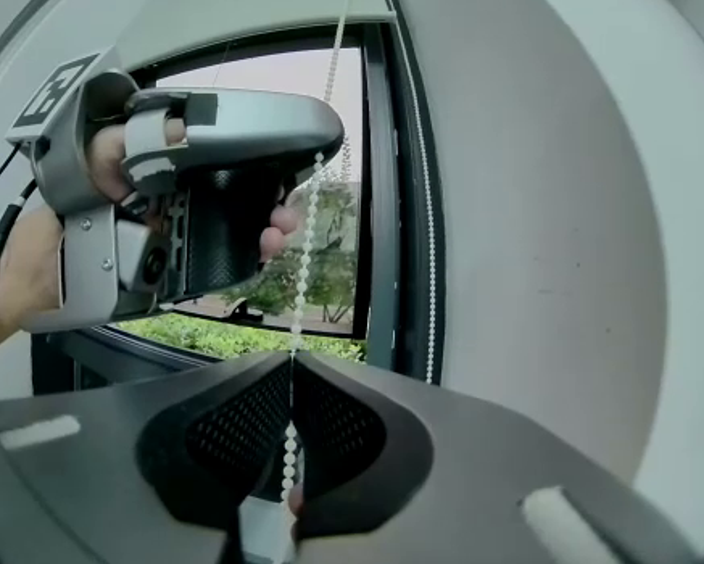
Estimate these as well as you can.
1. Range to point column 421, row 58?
It's 29.1 cm away.
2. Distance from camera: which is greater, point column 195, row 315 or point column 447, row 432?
Point column 195, row 315 is deeper.
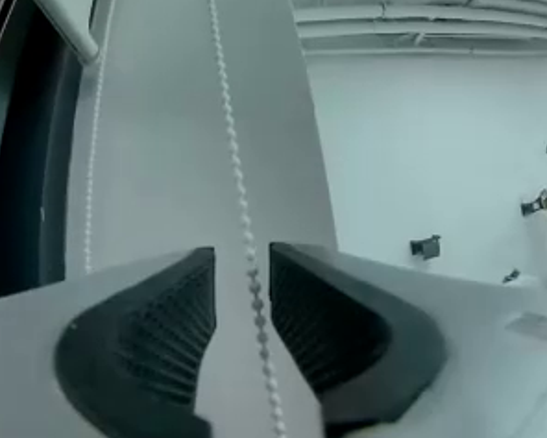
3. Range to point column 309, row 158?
It's 23.8 cm away.
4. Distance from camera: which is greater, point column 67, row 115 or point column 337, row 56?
Point column 337, row 56 is deeper.
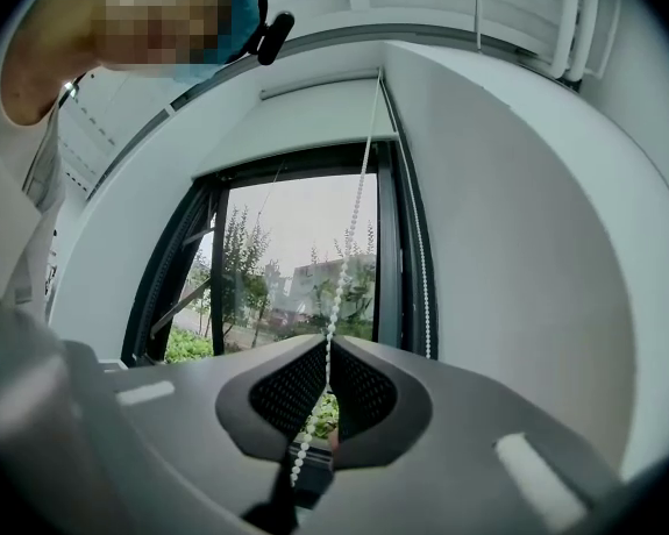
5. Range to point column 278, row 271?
It's 59.2 cm away.
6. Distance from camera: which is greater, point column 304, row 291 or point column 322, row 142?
Point column 304, row 291 is deeper.
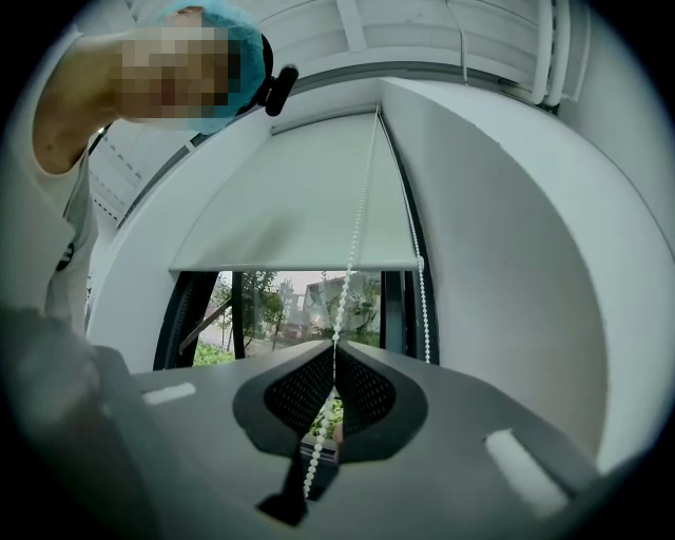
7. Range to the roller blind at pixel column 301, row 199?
It's 38.8 cm away.
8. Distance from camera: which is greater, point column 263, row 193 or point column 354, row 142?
Point column 354, row 142 is deeper.
